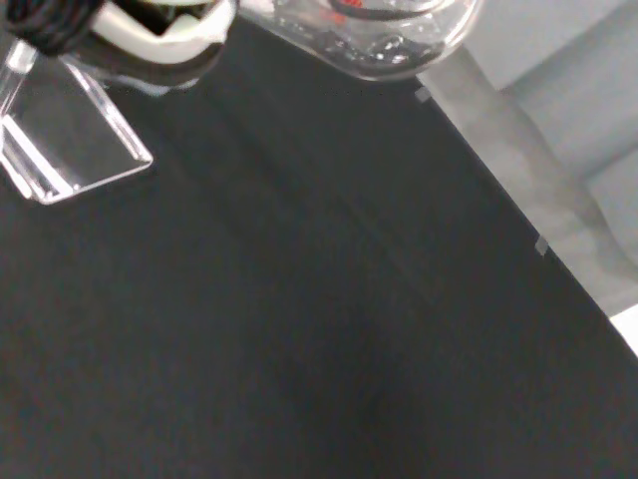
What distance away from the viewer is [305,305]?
491 mm

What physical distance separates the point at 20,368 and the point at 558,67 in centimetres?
104.9

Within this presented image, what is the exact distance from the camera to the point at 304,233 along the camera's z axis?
53.3 centimetres

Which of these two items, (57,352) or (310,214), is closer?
(57,352)

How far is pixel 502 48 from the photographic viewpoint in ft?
3.720

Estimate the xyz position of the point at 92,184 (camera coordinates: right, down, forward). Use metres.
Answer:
(-0.156, -0.038, 0.415)

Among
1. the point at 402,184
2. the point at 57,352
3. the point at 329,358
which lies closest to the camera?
the point at 57,352

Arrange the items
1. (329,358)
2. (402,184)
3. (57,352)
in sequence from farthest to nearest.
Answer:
(402,184)
(329,358)
(57,352)

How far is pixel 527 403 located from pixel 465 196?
0.262 metres

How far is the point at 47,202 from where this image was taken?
1.273ft

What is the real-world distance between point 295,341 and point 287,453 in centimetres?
8.4

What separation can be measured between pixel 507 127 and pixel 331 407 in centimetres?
93.6

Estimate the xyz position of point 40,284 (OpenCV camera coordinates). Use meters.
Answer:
(-0.165, 0.026, 0.360)

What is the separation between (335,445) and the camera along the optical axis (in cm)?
44.2

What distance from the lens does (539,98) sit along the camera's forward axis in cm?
115.8

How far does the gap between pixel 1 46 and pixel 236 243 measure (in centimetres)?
21.3

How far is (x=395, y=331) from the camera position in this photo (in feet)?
1.796

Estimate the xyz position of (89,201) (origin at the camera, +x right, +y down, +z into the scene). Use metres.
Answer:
(-0.155, -0.026, 0.408)

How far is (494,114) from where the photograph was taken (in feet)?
4.075

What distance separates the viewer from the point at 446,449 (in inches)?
20.26

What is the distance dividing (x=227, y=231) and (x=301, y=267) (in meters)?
0.072

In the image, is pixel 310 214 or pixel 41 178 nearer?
pixel 41 178
